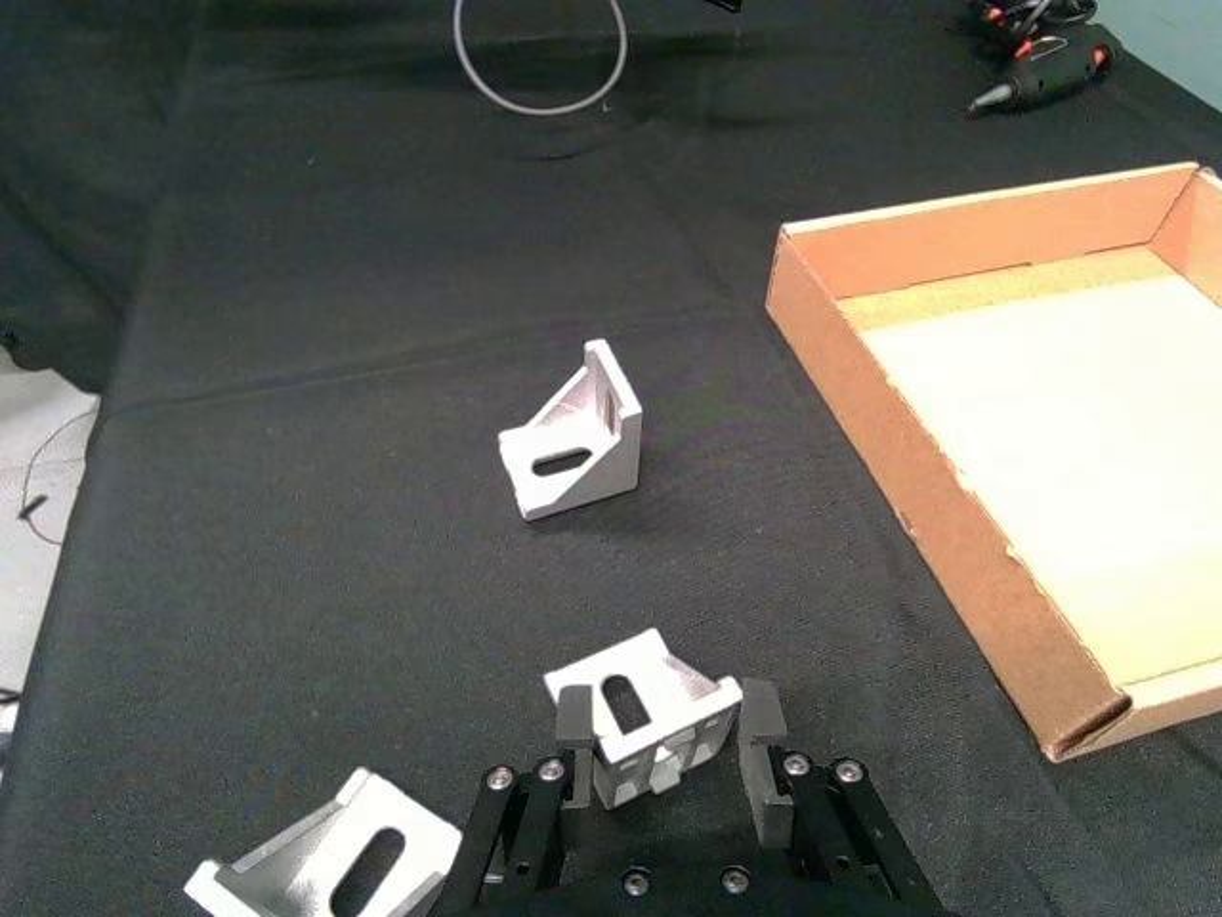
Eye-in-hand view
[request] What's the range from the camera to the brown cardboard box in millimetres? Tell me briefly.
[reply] The range from the camera to the brown cardboard box is 296 mm.
